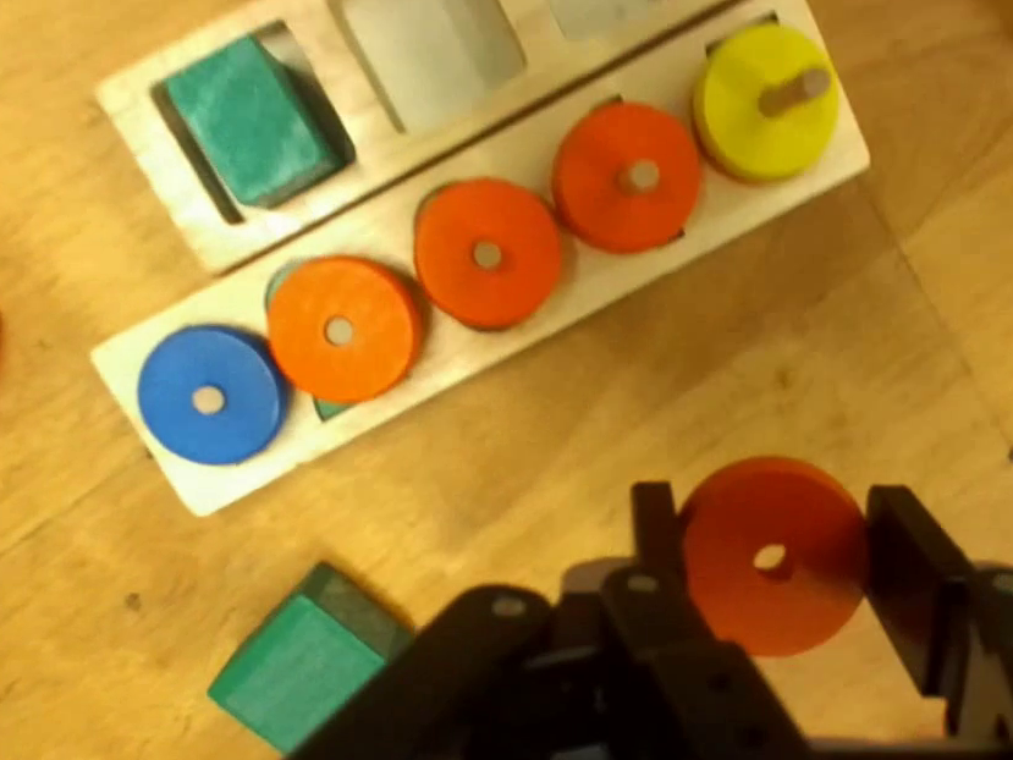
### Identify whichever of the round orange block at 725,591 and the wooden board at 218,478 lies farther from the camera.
the wooden board

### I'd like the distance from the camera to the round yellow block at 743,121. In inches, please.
9 in

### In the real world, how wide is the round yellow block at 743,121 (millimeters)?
37 mm

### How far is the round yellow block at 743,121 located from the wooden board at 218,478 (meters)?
0.17 m

